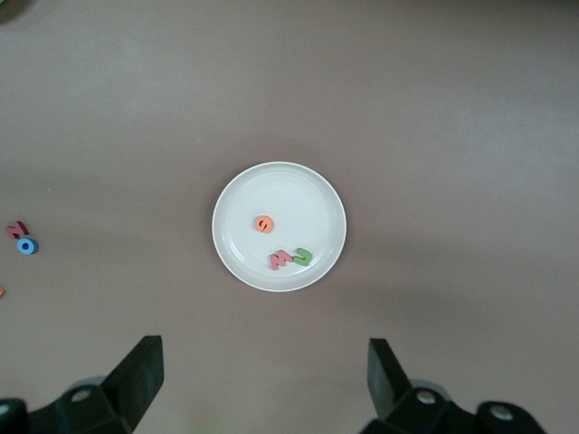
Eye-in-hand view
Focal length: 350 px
The depth of pixel <140, 190> is 0.530m.
Between pixel <445, 363> and pixel <498, 276>, the distance is 0.173m.
From the lens, pixel <524, 398> is about 0.605m away.
Measured from the camera, pixel <445, 363> is 0.592m away.
The camera's distance to pixel <498, 276> comes out to 0.563m.
Between pixel <140, 190> and pixel <337, 405>, the distance is 0.488m.
In this image, the depth of pixel <423, 197> is roughly 0.537m.
The z-distance from the camera to pixel <151, 210> is 0.536m.
